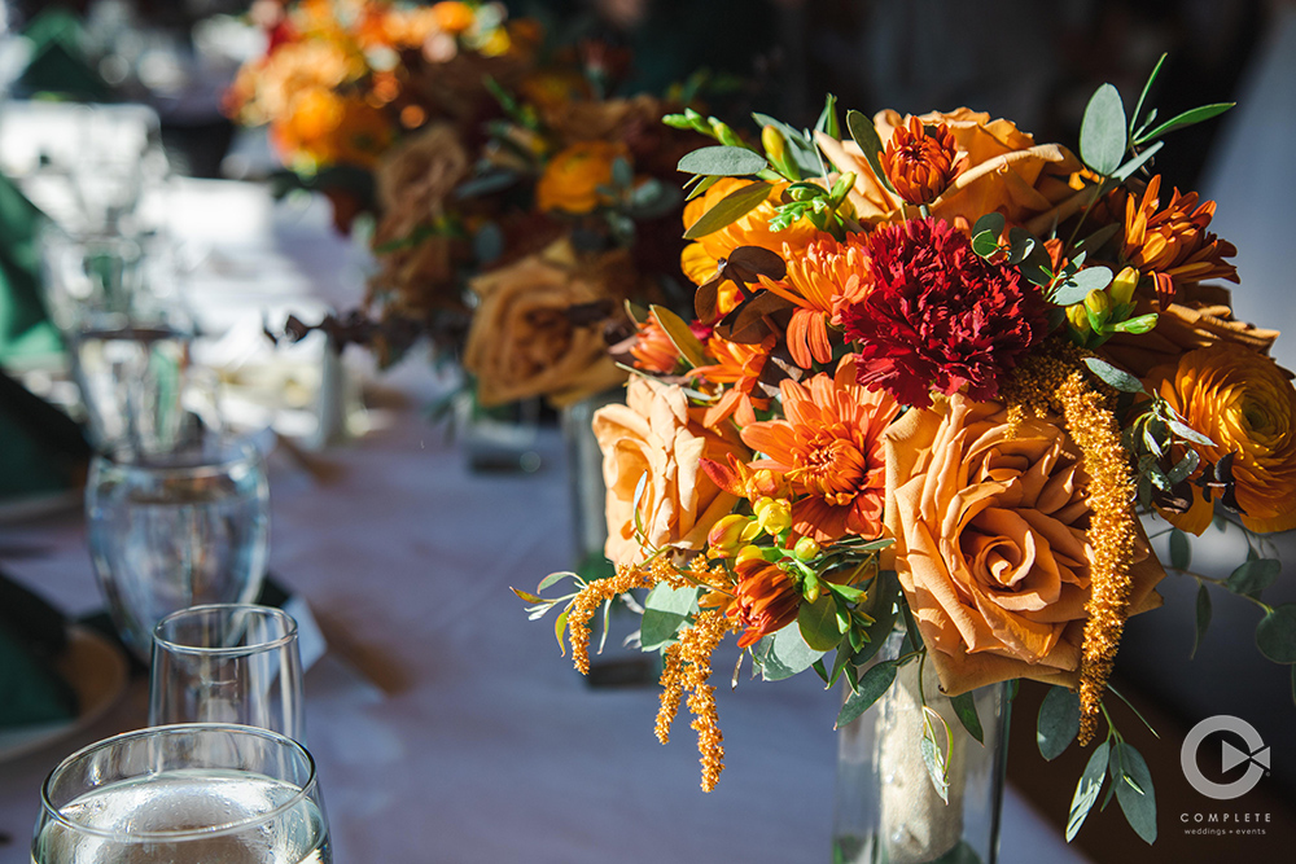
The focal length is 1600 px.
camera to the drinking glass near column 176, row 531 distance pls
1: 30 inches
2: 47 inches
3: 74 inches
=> 1
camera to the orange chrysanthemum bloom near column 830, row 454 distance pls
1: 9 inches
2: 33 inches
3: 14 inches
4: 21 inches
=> 4
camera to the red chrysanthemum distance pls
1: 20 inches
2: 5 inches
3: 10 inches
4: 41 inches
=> 1
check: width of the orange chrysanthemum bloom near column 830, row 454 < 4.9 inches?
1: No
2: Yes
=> 2
